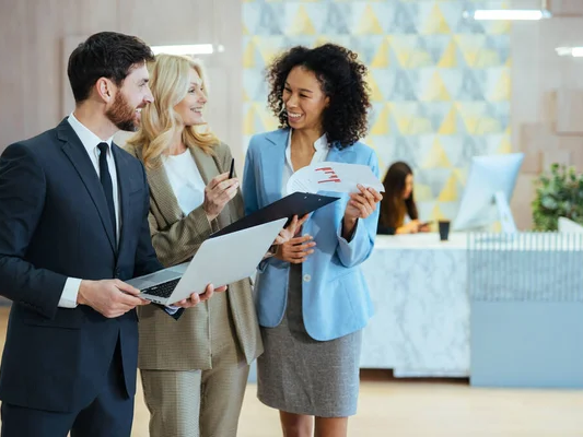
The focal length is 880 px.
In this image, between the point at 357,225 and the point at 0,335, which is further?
the point at 0,335

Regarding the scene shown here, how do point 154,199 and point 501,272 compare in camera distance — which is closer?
point 154,199

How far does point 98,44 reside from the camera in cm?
209

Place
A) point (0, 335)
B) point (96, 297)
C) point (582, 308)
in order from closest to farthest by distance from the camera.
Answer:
point (96, 297), point (582, 308), point (0, 335)

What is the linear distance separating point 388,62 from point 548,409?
3563 mm

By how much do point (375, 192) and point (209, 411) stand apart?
84 cm

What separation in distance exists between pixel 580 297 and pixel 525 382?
573 mm

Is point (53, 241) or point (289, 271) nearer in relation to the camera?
point (53, 241)

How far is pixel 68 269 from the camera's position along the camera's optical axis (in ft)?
6.69

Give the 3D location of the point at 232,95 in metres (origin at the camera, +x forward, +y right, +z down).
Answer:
(7.41, -0.50, -1.03)

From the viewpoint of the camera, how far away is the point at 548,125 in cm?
731

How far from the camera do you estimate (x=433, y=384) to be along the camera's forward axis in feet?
17.0

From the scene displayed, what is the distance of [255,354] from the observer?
2768 millimetres

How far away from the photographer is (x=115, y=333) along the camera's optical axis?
2.14 metres

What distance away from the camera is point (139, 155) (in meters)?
2.66

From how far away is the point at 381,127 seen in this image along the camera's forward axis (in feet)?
24.2

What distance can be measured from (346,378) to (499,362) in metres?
2.42

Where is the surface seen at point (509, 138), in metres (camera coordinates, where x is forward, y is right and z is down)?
(7.33, 1.80, -0.67)

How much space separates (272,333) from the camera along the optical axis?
2859mm

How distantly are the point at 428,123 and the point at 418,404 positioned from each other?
3.18 meters

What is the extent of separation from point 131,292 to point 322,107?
111 centimetres

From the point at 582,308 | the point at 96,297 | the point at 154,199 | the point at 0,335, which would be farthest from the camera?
the point at 0,335

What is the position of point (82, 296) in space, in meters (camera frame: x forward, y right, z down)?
(1.98, -0.47, 0.18)
